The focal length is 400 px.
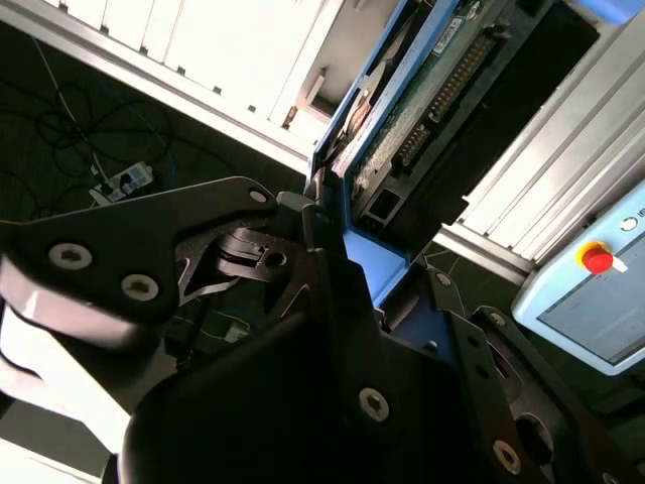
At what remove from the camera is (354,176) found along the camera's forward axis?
0.151 metres

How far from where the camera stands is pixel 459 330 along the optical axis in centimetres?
10.0

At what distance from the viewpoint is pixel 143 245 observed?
7.8cm

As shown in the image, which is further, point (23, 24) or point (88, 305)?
point (23, 24)

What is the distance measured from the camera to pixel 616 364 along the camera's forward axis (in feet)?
1.838

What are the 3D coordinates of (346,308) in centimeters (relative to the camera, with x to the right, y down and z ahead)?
(0.5, 1.4, 8.5)

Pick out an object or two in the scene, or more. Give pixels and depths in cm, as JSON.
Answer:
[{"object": "disk", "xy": [415, 100], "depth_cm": 12.4}]

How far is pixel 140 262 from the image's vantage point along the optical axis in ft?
0.244

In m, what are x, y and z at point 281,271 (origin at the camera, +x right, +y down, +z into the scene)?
(-0.011, 0.009, 0.114)

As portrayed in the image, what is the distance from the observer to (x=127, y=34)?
1.276 feet

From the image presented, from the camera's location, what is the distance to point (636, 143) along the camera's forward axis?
1.425ft

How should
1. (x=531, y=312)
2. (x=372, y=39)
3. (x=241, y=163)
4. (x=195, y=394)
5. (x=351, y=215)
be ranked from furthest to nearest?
(x=241, y=163) → (x=531, y=312) → (x=372, y=39) → (x=351, y=215) → (x=195, y=394)

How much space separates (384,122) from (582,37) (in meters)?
0.063

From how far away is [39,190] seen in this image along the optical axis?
1.383 metres

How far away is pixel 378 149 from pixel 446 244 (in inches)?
15.46

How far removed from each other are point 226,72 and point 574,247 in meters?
0.438

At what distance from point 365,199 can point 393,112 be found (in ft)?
0.112

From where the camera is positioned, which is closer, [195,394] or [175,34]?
[195,394]
